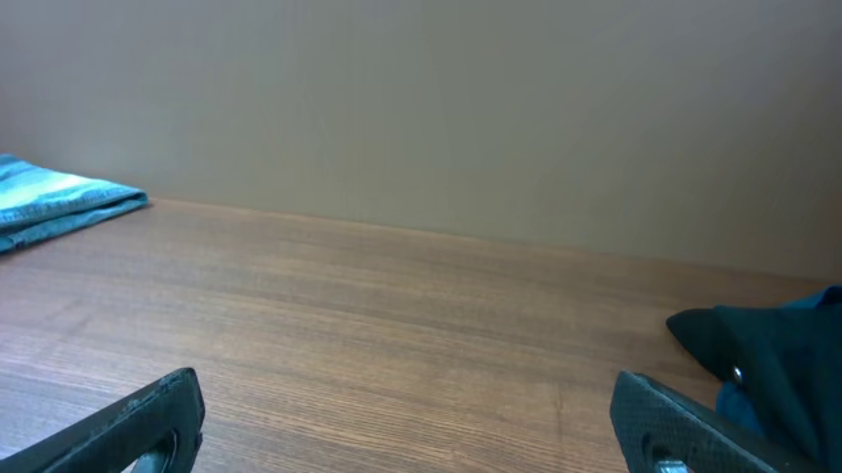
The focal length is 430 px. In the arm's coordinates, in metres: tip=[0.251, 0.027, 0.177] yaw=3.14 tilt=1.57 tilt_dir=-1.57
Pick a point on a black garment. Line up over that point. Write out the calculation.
Black garment: at (779, 343)
Where the gripper would land: below the image
Error right in the image ≈ 0.273 m
Error up in the image ≈ 0.179 m
Image right, in the arm's axes = (cos(yaw), sin(yaw)) = (cos(3.14), sin(3.14)) = (-1.000, 0.002)
Image up, in the arm's axes = (-sin(yaw), cos(yaw)) = (-0.002, -1.000)
Move = error right * image right + error up * image up = 0.273 * (-1.000, 0.002) + 0.179 * (-0.002, -1.000) = (-0.273, -0.178) m
Goal = tip + move = (0.251, 0.027) + (-0.273, -0.178) = (-0.022, -0.151) m
Distance to move = sqrt((-0.273)^2 + (-0.178)^2) = 0.326 m
Lined up already (within 0.02 m)? 0.326 >= 0.02, so no
